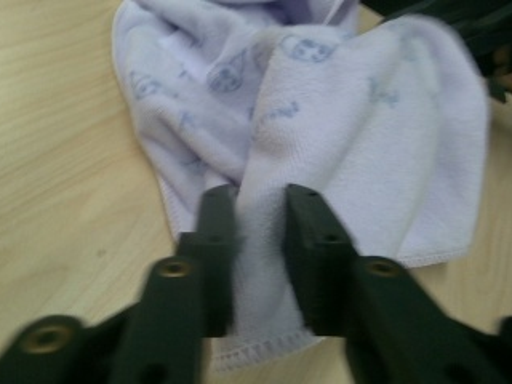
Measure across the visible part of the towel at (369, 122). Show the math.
Physical size ≈ 18.0 cm
Edges: (162, 191), (482, 85)
Size in the image = √((482 − 162)² + (191 − 85)²) = 337 px
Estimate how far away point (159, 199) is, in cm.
17.1
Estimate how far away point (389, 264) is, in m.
0.071
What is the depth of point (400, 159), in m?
0.140
